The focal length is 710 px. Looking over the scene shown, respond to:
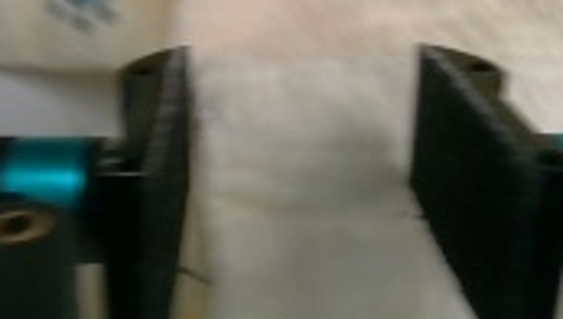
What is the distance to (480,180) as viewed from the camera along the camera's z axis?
9.1 cm

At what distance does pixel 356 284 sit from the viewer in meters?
0.15

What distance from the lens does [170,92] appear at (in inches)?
3.62

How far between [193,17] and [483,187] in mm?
97

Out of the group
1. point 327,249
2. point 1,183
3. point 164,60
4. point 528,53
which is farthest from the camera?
point 528,53

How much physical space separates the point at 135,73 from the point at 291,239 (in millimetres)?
61

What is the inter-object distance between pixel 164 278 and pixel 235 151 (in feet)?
0.26

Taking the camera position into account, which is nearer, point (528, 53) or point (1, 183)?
point (1, 183)

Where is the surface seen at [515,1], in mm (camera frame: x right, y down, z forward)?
(64, -43, 194)

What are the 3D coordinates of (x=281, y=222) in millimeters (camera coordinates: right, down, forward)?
(0, 13, 151)

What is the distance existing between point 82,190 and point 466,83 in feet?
0.17

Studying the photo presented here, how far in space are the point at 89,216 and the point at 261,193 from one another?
7.9 cm

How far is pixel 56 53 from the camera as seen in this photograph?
159mm

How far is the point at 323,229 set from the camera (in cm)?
15.4

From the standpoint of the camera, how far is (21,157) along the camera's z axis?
79 millimetres

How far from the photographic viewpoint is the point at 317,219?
15.5 cm

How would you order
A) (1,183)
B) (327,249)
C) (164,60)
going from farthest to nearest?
1. (327,249)
2. (164,60)
3. (1,183)

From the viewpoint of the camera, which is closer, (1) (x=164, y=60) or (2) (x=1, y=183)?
(2) (x=1, y=183)

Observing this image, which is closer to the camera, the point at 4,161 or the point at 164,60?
the point at 4,161

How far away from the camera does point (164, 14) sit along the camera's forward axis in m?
0.17

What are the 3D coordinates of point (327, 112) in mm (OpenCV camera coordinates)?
(11, -11, 168)

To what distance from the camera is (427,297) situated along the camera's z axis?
15.0cm
